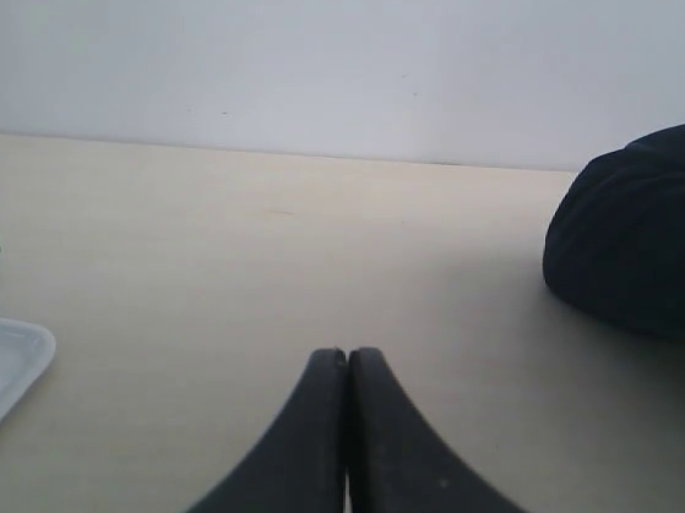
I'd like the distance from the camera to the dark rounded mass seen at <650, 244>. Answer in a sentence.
Measured from the camera, the dark rounded mass seen at <650, 244> is 41.0cm away.
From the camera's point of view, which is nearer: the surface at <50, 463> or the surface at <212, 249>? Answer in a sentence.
Between the surface at <212, 249> and the surface at <50, 463>, the nearer to the camera turns out to be the surface at <50, 463>.
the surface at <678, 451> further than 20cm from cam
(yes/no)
Yes
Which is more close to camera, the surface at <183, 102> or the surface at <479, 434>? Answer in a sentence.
Looking at the surface at <183, 102> and the surface at <479, 434>, what sits nearer the lens is the surface at <479, 434>.
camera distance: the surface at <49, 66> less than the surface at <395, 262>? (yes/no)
No
